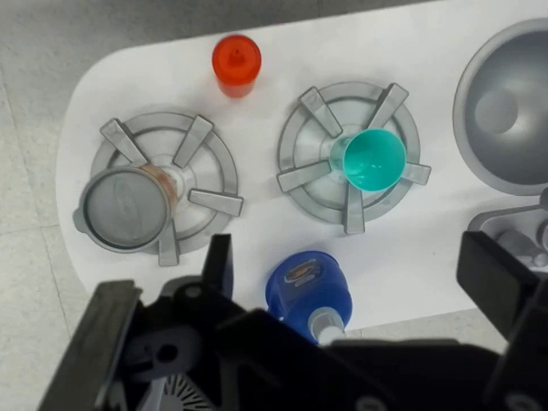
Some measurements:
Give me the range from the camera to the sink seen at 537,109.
About 412mm.
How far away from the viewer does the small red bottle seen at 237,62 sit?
About 320mm.
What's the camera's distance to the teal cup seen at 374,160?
About 320mm.
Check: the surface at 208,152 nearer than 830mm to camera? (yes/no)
Yes.
